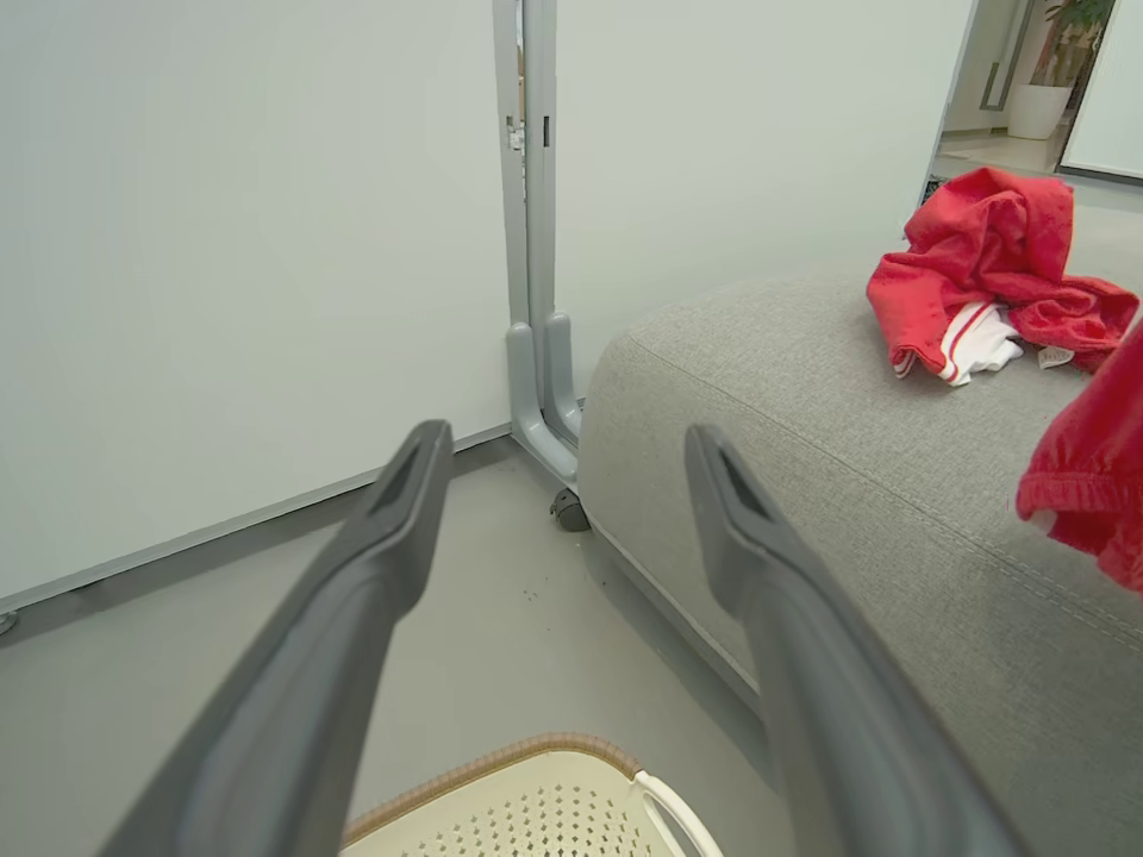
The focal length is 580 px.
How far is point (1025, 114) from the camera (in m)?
3.58
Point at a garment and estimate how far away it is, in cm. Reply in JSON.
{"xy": [987, 233], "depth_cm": 42.5}
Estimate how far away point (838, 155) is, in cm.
104.0
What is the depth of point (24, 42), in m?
0.43
